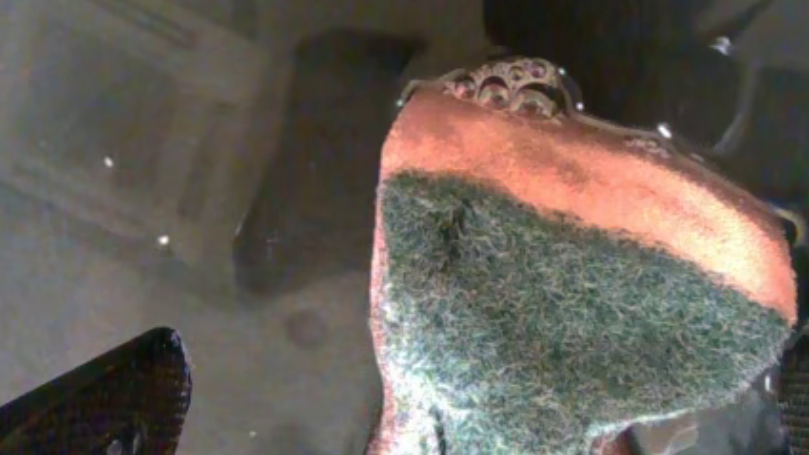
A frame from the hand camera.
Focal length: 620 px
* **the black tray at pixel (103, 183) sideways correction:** left 6.4 cm
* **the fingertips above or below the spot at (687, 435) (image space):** above
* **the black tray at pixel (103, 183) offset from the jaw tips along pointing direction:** 2.0 cm
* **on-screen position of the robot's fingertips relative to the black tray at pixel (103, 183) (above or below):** below
